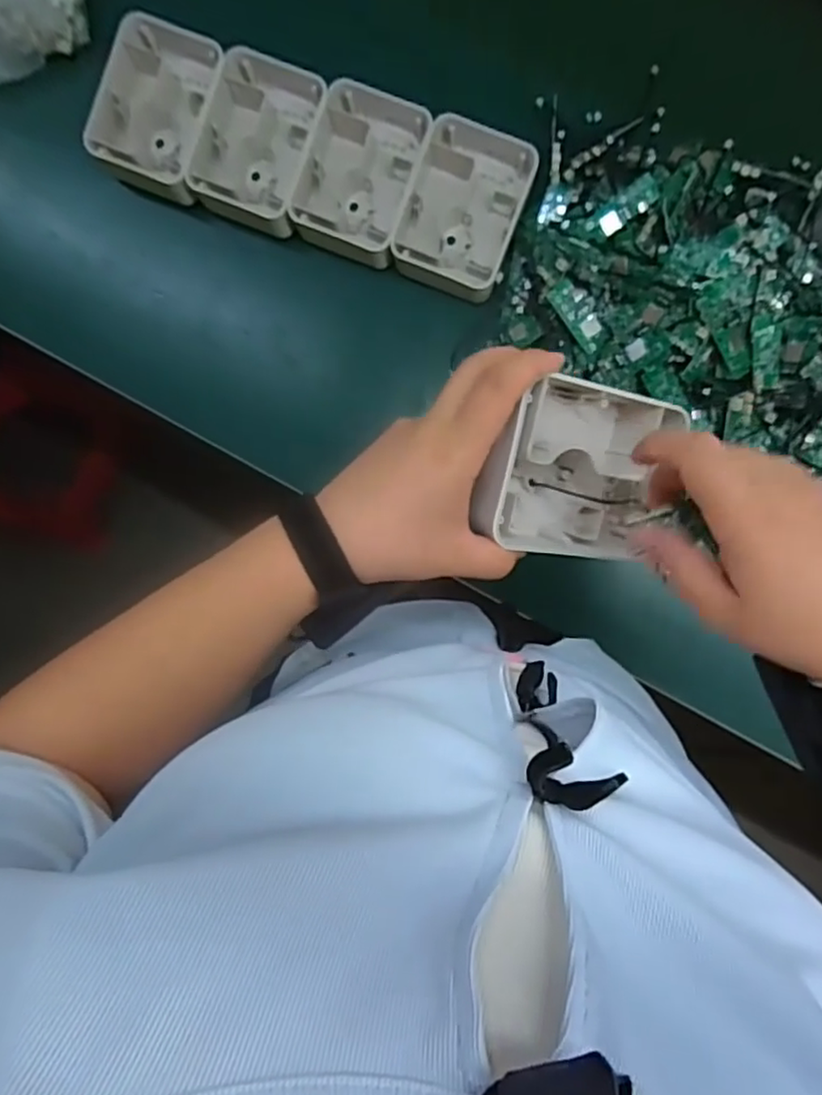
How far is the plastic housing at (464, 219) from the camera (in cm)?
59.1
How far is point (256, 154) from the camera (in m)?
0.570
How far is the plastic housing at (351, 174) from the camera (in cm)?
58.9
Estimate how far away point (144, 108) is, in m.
0.573
